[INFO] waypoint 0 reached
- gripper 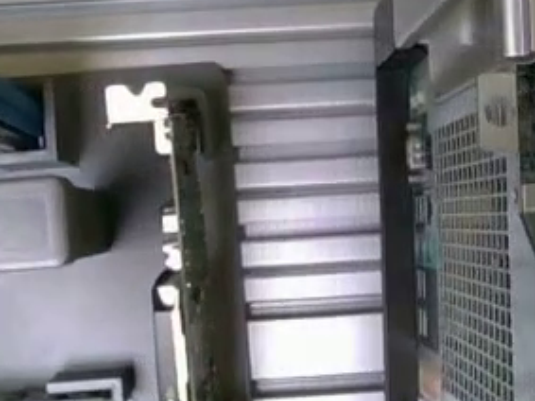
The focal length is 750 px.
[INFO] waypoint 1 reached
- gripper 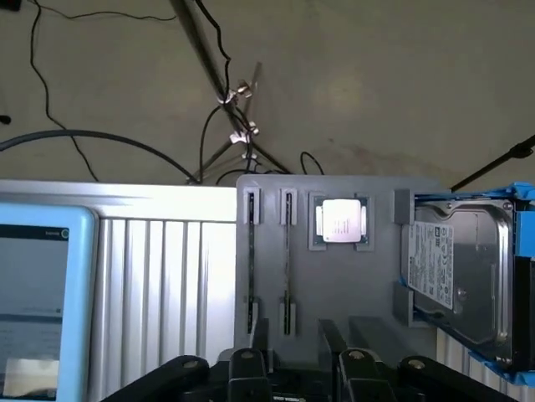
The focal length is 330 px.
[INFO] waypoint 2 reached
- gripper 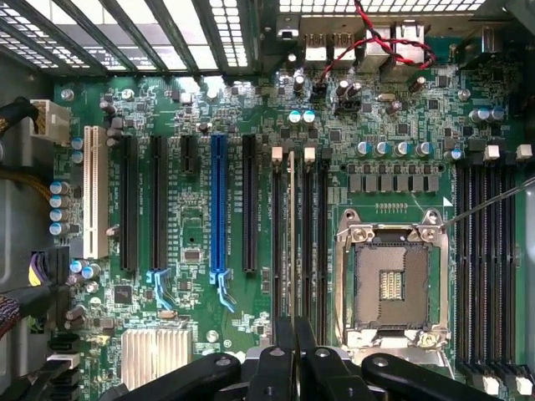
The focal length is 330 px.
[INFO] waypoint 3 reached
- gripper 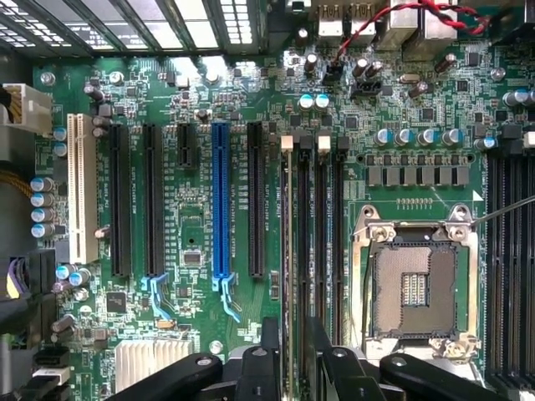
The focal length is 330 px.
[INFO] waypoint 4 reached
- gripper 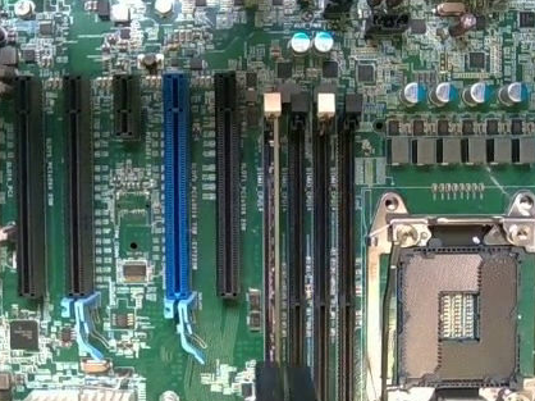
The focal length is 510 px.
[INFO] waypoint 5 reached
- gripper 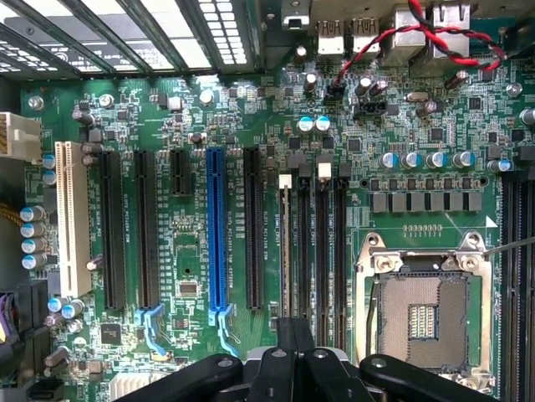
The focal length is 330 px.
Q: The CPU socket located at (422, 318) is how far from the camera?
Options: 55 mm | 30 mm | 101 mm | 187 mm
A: 187 mm
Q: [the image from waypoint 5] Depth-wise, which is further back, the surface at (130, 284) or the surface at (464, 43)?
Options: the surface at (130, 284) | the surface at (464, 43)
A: the surface at (130, 284)
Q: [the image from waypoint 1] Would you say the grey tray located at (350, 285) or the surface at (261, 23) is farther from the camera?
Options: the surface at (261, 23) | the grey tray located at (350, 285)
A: the surface at (261, 23)
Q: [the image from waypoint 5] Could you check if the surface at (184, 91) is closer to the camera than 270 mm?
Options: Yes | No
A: Yes
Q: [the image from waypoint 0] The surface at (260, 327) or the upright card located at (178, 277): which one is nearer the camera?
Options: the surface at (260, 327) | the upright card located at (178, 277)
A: the upright card located at (178, 277)
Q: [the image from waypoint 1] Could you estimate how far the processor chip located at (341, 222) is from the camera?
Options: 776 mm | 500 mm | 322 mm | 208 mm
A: 322 mm
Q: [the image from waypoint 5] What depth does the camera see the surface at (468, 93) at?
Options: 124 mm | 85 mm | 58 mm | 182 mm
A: 182 mm
